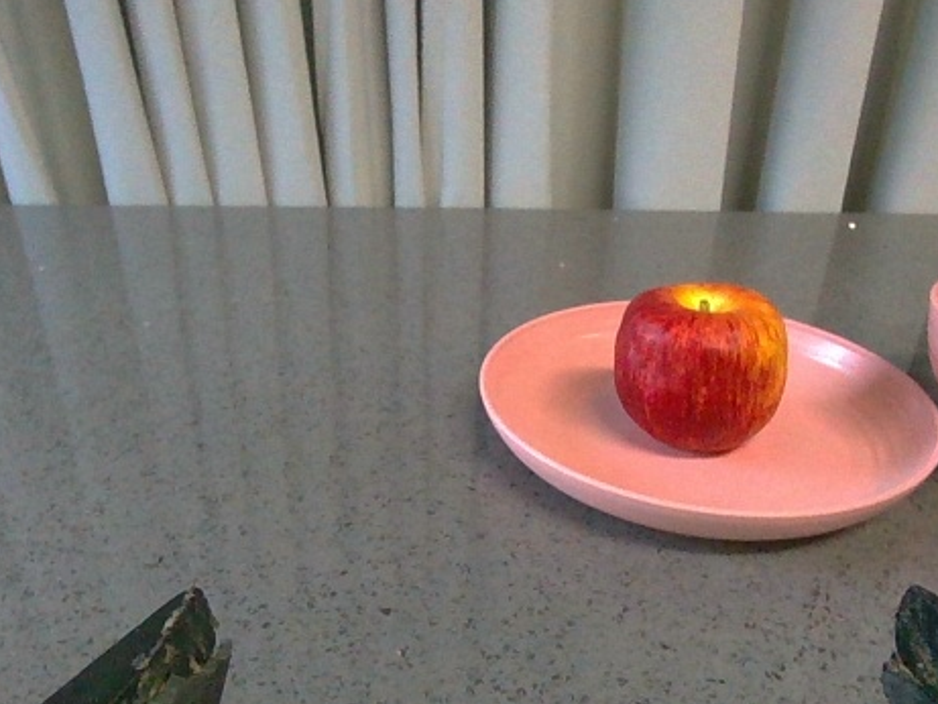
the move from the apple at pixel <700, 350> to the plate at pixel <855, 438> in camera left/right, up/down, forward/back?
A: right: 0.08 meters; up: 0.03 meters; forward: 0.04 meters
B: right: 0.08 meters; down: 0.03 meters; forward: 0.04 meters
C: left: 0.08 meters; up: 0.03 meters; forward: 0.04 meters
D: left: 0.08 meters; down: 0.03 meters; forward: 0.04 meters
B
Is the apple at pixel <700, 350> narrow enough to fit in the gripper, which opens to 0.1 meters?
A: No
B: Yes
B
